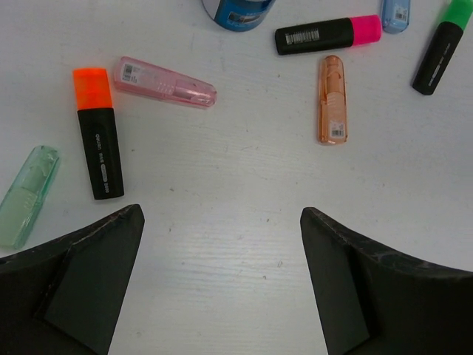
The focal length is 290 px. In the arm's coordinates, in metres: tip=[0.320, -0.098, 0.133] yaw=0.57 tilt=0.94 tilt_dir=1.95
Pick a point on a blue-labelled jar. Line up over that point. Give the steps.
Blue-labelled jar: pixel (237, 15)
Where the gripper would land: (194, 202)
Error right in the image ≈ 0.030 m
Error up in the image ≈ 0.156 m
Image right, in the arm's axes = (cos(yaw), sin(yaw)) = (cos(0.57), sin(0.57)) = (0.842, 0.540)
Image up, in the arm's axes = (-sin(yaw), cos(yaw)) = (-0.540, 0.842)
Move = error right × image right + error up × image up = 0.030 × (0.842, 0.540) + 0.156 × (-0.540, 0.842) = (-0.059, 0.148) m
Target = tip + move = (0.320, -0.098) + (-0.059, 0.148) = (0.261, 0.050) m
Distance to move = √((-0.059)² + 0.148²) = 0.159 m
Lined up to begin with (within 0.02 m)? 0.159 ≥ 0.02, so no
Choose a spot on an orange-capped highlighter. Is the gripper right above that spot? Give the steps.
Orange-capped highlighter: pixel (332, 99)
Where the gripper would land: (194, 202)
Error right in the image ≈ 0.128 m
Error up in the image ≈ 0.098 m
Image right, in the arm's axes = (cos(yaw), sin(yaw)) = (cos(0.57), sin(0.57)) = (0.842, 0.540)
Image up, in the arm's axes = (-sin(yaw), cos(yaw)) = (-0.540, 0.842)
Move = error right × image right + error up × image up = 0.128 × (0.842, 0.540) + 0.098 × (-0.540, 0.842) = (0.055, 0.152) m
Target = tip + move = (0.320, -0.098) + (0.055, 0.152) = (0.375, 0.054) m
Distance to move = √(0.055² + 0.152²) = 0.162 m
Lined up (within 0.02 m)? 0.162 ≥ 0.02, so no
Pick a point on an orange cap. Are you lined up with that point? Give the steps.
Orange cap: pixel (91, 80)
Where the gripper would land: (194, 202)
Error right in the image ≈ -0.084 m
Error up in the image ≈ 0.097 m
Image right, in the arm's axes = (cos(yaw), sin(yaw)) = (cos(0.57), sin(0.57)) = (0.842, 0.540)
Image up, in the arm's axes = (-sin(yaw), cos(yaw)) = (-0.540, 0.842)
Move = error right × image right + error up × image up = -0.084 × (0.842, 0.540) + 0.097 × (-0.540, 0.842) = (-0.123, 0.036) m
Target = tip + move = (0.320, -0.098) + (-0.123, 0.036) = (0.197, -0.062) m
Distance to move = √((-0.123)² + 0.036²) = 0.128 m
Lined up (within 0.02 m)? 0.128 ≥ 0.02, so no
